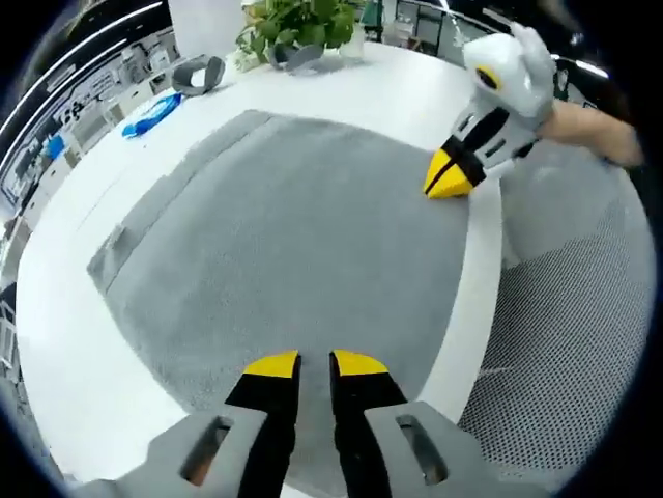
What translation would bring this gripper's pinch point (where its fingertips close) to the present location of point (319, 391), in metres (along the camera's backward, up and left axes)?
(-0.003, -0.044, 0.000)

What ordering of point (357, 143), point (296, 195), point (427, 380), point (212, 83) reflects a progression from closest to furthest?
point (427, 380) → point (296, 195) → point (357, 143) → point (212, 83)

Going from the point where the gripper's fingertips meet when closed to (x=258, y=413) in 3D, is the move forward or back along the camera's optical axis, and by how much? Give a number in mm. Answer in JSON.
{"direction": "back", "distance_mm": 71}

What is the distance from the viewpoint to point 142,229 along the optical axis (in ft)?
0.628

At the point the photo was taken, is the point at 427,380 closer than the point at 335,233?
Yes

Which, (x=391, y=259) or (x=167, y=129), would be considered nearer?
(x=391, y=259)

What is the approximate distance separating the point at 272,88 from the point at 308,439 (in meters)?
0.563

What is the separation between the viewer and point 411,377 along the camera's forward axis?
5.16 inches

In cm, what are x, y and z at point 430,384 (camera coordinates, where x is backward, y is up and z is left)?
(-12.8, -9.8, -8.0)

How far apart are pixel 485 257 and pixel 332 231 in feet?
0.527

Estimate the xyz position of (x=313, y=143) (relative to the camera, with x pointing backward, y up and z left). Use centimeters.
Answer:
(-25.3, 13.6, 1.2)

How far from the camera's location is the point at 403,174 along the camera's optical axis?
228mm

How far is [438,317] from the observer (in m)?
0.153

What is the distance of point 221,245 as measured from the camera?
0.179 meters

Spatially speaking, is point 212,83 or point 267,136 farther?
point 212,83

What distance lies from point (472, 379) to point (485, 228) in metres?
0.161

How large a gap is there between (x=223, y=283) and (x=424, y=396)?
0.179m

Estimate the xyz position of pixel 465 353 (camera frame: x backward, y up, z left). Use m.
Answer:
(-0.137, -0.082, -0.117)

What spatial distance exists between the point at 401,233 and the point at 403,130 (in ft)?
0.666

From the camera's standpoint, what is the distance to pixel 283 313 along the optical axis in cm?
15.3

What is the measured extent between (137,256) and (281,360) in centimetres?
20.4

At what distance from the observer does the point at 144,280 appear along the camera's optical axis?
0.161 meters

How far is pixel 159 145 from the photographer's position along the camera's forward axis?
286 mm

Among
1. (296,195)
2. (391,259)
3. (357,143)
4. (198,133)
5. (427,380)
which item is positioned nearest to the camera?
(427,380)

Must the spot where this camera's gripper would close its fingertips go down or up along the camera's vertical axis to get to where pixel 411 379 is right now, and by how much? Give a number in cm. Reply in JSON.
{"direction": "down", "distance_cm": 4.1}

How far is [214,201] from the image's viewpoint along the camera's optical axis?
205mm

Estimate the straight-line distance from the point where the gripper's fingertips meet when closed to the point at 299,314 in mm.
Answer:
33
